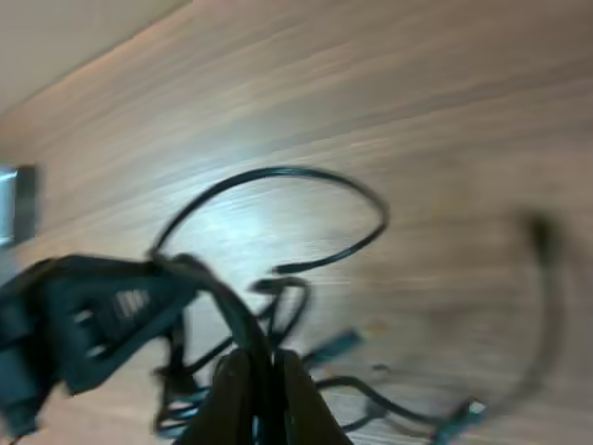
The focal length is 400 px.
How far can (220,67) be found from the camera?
0.482 meters

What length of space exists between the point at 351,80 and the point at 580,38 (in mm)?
179

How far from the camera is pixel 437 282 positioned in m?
0.347

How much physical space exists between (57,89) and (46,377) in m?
0.626

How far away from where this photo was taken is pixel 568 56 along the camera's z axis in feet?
1.031

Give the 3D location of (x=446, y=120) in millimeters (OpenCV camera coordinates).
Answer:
(128, -88, 353)

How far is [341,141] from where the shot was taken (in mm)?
398

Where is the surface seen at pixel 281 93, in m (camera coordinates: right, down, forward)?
(-0.017, -0.141, 0.436)

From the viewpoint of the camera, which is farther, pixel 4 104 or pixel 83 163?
pixel 4 104

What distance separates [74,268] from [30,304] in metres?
0.027

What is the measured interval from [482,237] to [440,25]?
0.190 metres

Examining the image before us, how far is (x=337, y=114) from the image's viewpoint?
403mm

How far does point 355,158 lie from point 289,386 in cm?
33.6

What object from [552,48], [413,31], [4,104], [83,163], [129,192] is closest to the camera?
[552,48]

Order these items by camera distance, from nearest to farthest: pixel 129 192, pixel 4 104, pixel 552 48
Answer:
1. pixel 552 48
2. pixel 129 192
3. pixel 4 104

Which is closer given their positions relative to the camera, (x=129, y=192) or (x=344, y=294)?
(x=344, y=294)

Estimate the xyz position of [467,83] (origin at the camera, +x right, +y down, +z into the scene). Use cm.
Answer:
(14.4, -11.7, 34.7)

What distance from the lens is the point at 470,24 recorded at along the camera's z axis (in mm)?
349

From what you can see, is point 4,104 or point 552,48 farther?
point 4,104

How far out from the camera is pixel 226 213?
1.511 ft

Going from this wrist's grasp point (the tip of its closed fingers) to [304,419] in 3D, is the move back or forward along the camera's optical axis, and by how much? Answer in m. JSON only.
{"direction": "back", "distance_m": 0.033}

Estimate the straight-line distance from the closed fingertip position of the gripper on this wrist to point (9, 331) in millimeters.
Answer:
147

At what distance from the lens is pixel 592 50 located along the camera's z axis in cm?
30.8

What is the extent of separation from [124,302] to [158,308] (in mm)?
19

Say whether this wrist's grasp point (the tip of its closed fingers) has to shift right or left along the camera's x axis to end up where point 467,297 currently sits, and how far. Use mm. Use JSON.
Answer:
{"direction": "right", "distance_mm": 145}

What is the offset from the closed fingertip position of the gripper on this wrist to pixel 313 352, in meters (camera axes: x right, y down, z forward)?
(0.023, 0.094, 0.302)

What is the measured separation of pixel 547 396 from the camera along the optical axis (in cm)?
30.5
